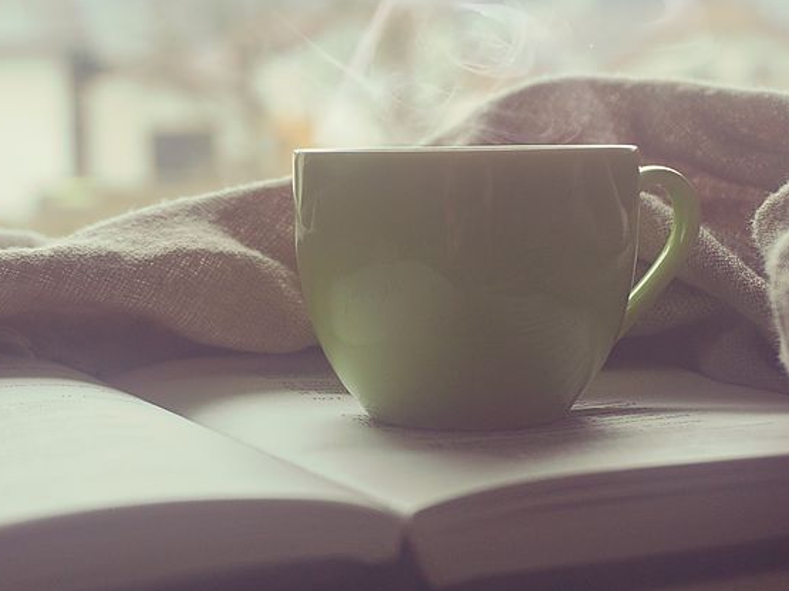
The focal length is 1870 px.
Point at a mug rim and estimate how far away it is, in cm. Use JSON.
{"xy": [455, 148], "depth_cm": 48.5}
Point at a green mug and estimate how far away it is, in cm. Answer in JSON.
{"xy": [478, 273], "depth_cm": 49.2}
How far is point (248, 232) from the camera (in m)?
0.659
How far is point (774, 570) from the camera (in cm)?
44.7
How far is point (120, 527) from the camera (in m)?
0.414
